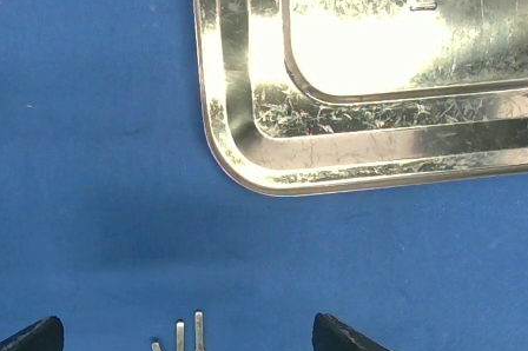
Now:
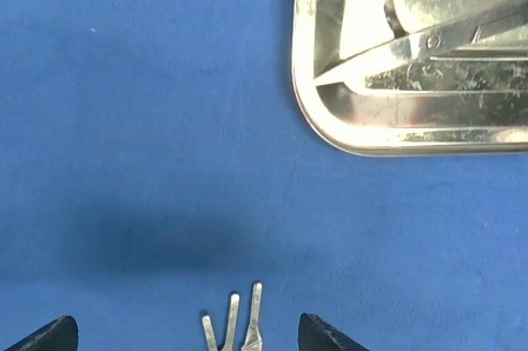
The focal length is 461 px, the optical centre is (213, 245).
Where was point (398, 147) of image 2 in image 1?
[316, 186]
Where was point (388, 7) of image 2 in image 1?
[288, 63]
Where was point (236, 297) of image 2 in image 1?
[181, 324]
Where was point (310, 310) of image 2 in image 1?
[250, 333]
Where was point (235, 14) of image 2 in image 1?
[149, 83]
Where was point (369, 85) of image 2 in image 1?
[284, 132]
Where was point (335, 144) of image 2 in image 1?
[252, 187]
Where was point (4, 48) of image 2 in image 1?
out of view
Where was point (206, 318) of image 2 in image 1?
[156, 344]
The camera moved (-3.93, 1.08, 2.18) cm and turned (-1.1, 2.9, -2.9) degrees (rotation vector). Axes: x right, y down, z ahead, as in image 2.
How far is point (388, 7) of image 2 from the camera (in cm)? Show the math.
Match in image 1: (288, 63)
Lens distortion: small
Corrected for the turn = (288, 63) rotated by (1.1, -2.9, 2.9) degrees = (274, 58)
Shift in x = 274 - 388 = -114 px
Pixels from centre = 274 - 213 = 61 px
Depth = (focal length * move right - pixels from centre * move ahead) / shift = (461 * (-3.93) - 61 * 2.18) / (-114) = (-1811.73 - 132.98) / (-114) = -1944.71 / (-114) = 17.1 cm
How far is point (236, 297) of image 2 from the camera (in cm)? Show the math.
Match in image 1: (181, 324)
Lens distortion: small
Corrected for the turn = (181, 324) rotated by (1.1, -2.9, 2.9) degrees = (154, 313)
Shift in x = 154 - 236 = -82 px
Pixels from centre = 154 - 213 = -59 px
Depth = (focal length * move right - pixels from centre * move ahead) / shift = (461 * (-3.93) - (-59) * 2.18) / (-82) = (-1811.73 - (-128.62)) / (-82) = -1683.11 / (-82) = 20.5 cm
